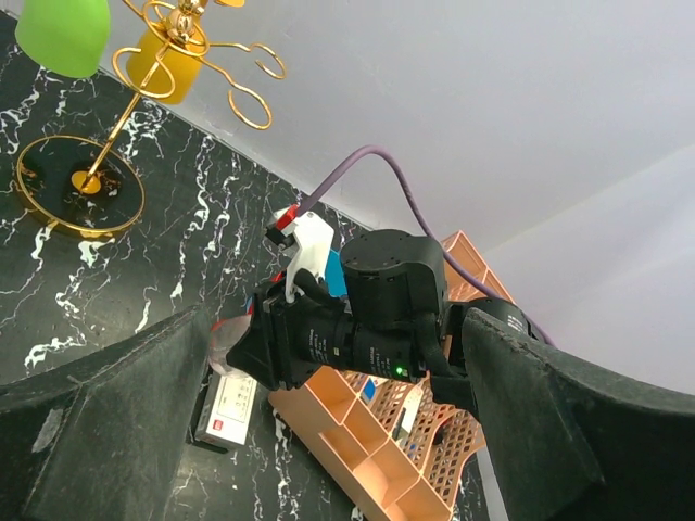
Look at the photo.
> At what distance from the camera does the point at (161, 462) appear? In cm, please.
I'd estimate 10.9 centimeters.
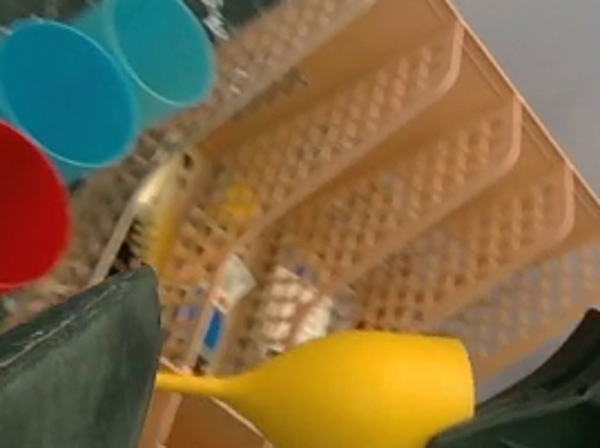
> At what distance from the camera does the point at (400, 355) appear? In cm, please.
I'd estimate 43.5 centimeters.
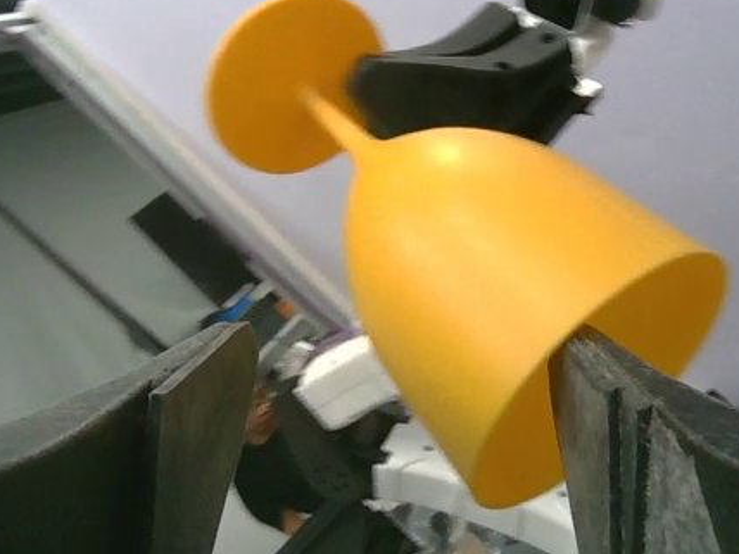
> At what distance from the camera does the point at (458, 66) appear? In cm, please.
I'd estimate 28.6 centimeters.
